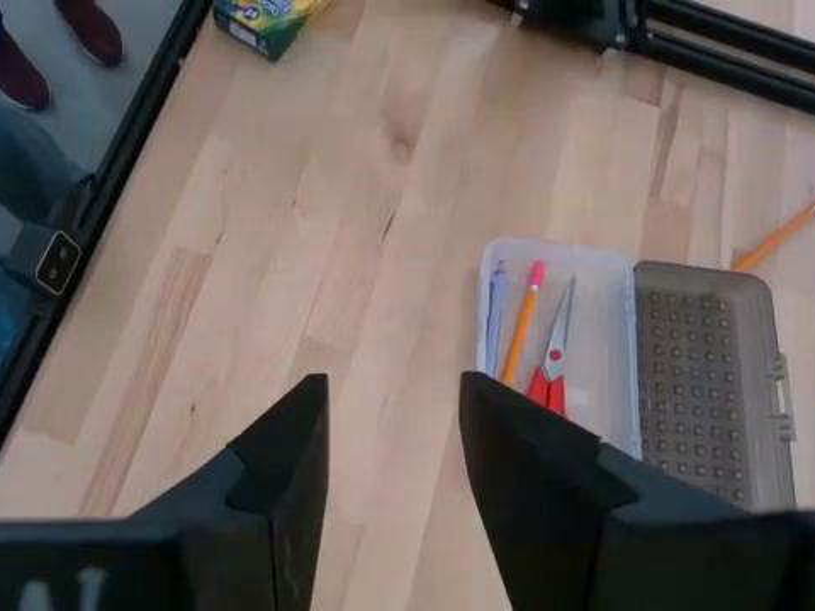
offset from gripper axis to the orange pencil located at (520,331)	right 14.6 cm and down 13.7 cm
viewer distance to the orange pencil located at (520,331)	48.8 cm
